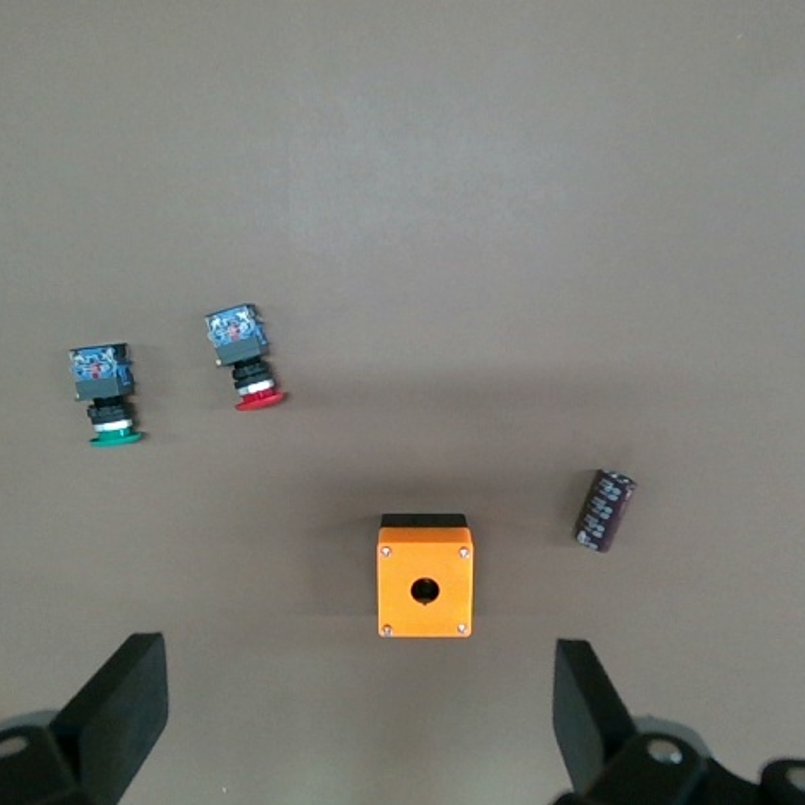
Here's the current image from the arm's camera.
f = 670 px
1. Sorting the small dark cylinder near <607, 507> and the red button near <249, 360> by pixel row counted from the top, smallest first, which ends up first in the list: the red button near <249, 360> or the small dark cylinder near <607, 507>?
the red button
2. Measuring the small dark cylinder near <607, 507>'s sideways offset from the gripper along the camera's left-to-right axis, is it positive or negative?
positive
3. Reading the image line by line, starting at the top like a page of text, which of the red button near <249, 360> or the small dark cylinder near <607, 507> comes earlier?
the red button
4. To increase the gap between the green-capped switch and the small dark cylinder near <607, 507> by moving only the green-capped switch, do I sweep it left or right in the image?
left
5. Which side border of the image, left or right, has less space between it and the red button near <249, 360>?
left
